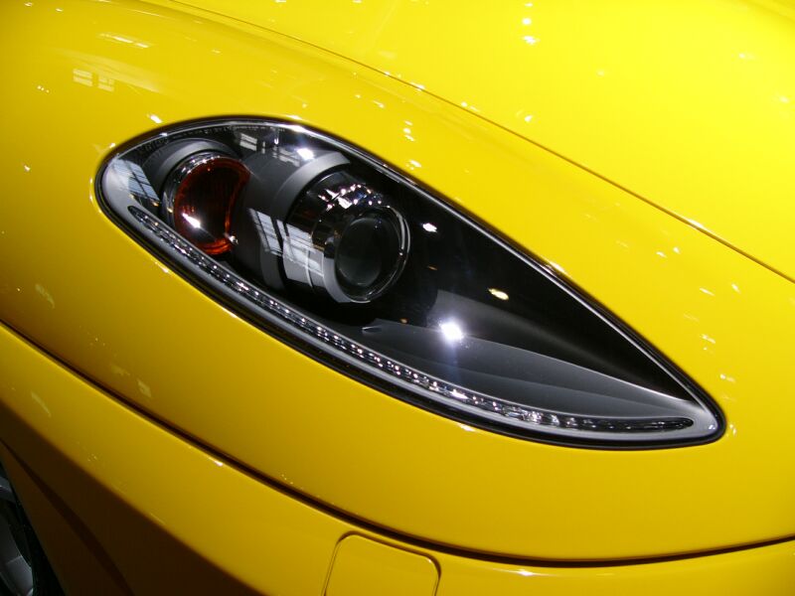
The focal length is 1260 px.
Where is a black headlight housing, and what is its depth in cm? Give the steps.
Position in the image: (397, 288)
Edges: (118, 154), (715, 437)
Span in pixels = sqrt((715 - 118)^2 + (437 - 154)^2) = 661 px
Actual span: about 55.0 cm
Distance from the camera = focal length * actual span / span in pixels = 1260 * 55.0 / 661 = 104.8 cm
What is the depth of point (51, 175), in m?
1.120
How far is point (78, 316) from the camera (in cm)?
108.4
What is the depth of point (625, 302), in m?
1.037
